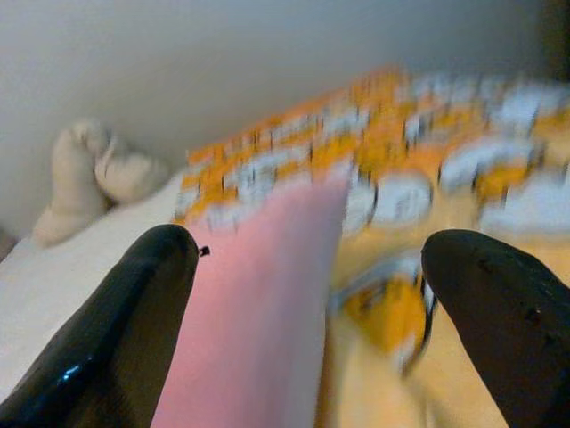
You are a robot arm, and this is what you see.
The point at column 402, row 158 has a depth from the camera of 66.1 centimeters.
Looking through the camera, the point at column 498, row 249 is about 8.0 centimeters away.
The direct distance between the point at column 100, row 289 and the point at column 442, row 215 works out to 46.6 centimeters.
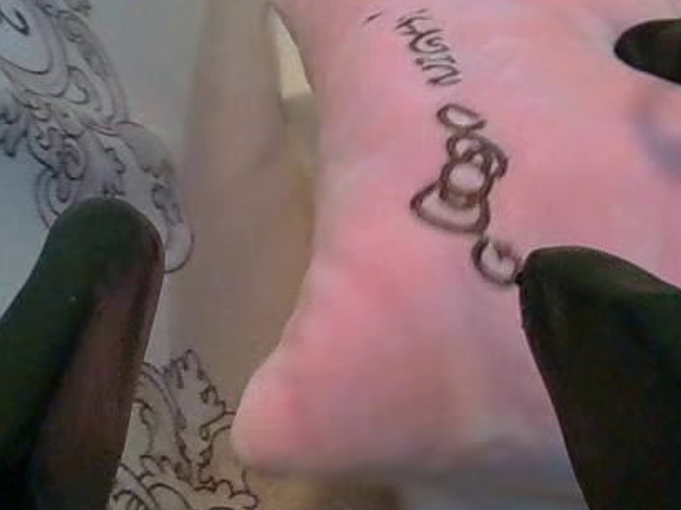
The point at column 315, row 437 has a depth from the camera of 19.0 centimeters.
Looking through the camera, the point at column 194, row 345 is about 26.5 centimeters away.
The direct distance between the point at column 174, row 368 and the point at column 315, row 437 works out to 8.0 centimeters.
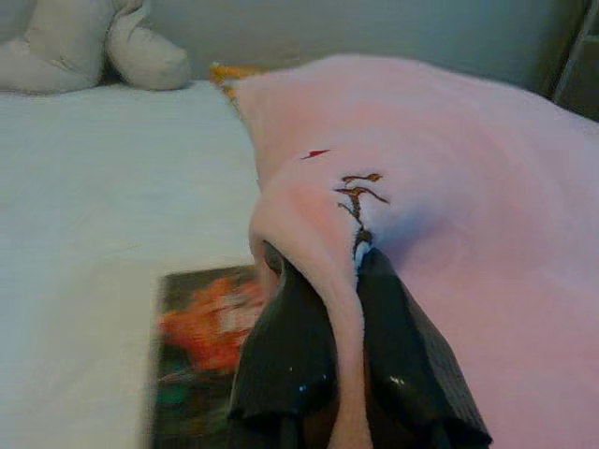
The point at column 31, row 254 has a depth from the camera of 40.4 centimeters.
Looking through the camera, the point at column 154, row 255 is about 41.2 centimeters away.
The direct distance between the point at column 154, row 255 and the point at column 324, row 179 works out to 36.2 centimeters.
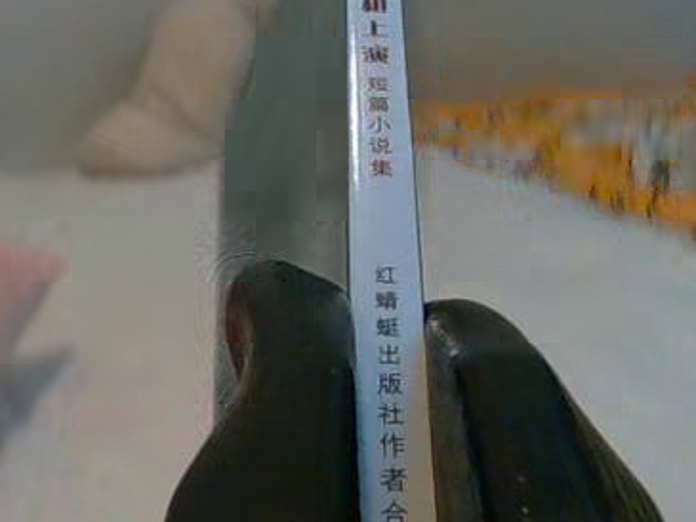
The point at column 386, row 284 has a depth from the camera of 9.2 centimeters.
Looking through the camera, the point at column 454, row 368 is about 8.1 centimeters away.
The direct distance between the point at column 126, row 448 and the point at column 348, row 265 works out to 40.9 centimeters.
